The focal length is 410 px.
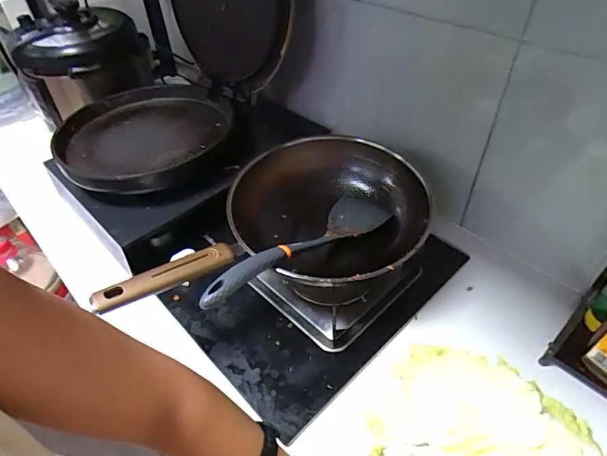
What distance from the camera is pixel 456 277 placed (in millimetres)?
701

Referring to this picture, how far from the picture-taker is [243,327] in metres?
0.632

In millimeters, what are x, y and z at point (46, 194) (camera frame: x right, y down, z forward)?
(-723, -94, 1143)

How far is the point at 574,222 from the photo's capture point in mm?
659

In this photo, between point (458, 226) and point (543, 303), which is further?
point (458, 226)

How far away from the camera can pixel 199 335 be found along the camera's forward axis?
62.7 cm

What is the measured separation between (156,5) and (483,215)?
3.230ft

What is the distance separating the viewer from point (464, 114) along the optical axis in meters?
0.821

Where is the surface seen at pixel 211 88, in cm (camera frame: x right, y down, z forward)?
(-19.8, -30.1, 87.8)

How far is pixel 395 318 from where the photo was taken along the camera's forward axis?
25.14 inches

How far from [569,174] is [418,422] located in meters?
0.454

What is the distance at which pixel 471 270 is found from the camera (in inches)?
27.91

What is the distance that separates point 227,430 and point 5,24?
3.842 ft

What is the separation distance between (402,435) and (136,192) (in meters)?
0.563

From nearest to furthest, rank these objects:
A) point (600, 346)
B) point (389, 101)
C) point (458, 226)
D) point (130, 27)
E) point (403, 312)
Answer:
point (600, 346) → point (403, 312) → point (458, 226) → point (389, 101) → point (130, 27)

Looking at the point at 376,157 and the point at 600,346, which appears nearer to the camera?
the point at 600,346

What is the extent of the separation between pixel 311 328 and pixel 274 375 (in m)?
0.091

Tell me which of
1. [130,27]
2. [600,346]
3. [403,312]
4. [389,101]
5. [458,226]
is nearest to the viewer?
[600,346]

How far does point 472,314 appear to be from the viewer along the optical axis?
662 millimetres

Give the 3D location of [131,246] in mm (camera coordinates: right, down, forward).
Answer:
(-302, 33, 712)

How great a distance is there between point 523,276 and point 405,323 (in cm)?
22.9

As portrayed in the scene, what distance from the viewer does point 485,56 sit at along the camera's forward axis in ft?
2.264

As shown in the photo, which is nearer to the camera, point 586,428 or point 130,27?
point 586,428
